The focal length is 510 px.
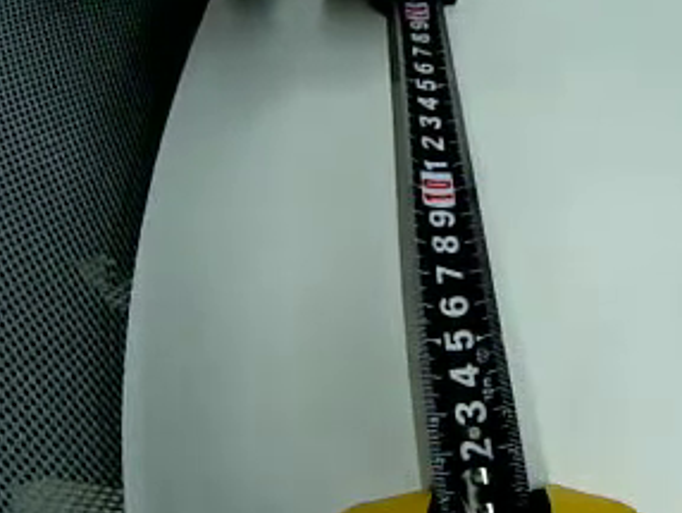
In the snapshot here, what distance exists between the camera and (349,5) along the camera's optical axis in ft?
0.743

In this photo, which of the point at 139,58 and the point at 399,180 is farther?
the point at 139,58

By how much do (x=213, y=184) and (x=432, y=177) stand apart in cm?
8.9

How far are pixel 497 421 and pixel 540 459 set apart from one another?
0.020 metres

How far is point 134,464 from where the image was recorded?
155 mm

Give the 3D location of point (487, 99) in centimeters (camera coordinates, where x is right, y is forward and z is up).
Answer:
(5.3, 17.7, 5.9)

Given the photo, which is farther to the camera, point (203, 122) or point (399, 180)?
point (203, 122)

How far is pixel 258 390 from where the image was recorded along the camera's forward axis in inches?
6.02

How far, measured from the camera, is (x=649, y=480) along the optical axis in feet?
0.353

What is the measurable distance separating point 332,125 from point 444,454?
0.128 metres

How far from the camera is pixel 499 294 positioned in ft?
0.471

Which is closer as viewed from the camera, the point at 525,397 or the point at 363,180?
the point at 525,397

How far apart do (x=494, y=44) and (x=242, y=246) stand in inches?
5.07

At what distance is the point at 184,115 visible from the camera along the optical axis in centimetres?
22.1

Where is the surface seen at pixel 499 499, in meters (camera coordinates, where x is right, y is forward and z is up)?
(0.034, 0.104, -0.057)

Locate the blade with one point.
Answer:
(449, 282)

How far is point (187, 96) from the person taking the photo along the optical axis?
228 mm

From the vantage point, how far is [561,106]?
16.7 centimetres
